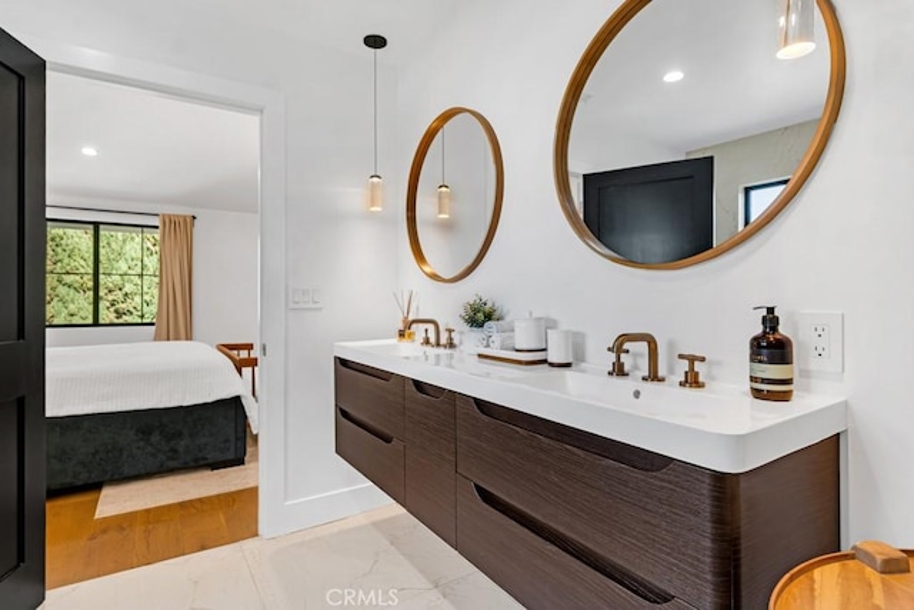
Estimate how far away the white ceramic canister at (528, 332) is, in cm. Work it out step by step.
Opposite edges: (529, 317), (529, 351)
Physical size ≈ 11.8 cm
Apparent size = 351 - 317 = 34 px
Focal length ≈ 490 px
Depth = focal length * physical size / apparent size = 490 * 11.8 / 34 = 170.1 cm
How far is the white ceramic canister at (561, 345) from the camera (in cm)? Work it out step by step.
Opposite edges: (560, 328), (560, 367)
Physical size ≈ 12.6 cm
Apparent size = 367 - 328 = 39 px
Depth = focal length * physical size / apparent size = 490 * 12.6 / 39 = 158.3 cm
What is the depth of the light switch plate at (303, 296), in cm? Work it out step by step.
Opposite edges: (289, 298), (322, 298)
Physical size ≈ 16.7 cm
Apparent size = 322 - 289 = 33 px
Depth = focal length * physical size / apparent size = 490 * 16.7 / 33 = 248.0 cm
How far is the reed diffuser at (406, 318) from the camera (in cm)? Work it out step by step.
Opposite edges: (403, 291), (407, 340)
Physical size ≈ 26.2 cm
Apparent size = sqrt((407 - 403)^2 + (340 - 291)^2) = 49 px
Depth = focal length * physical size / apparent size = 490 * 26.2 / 49 = 262.0 cm
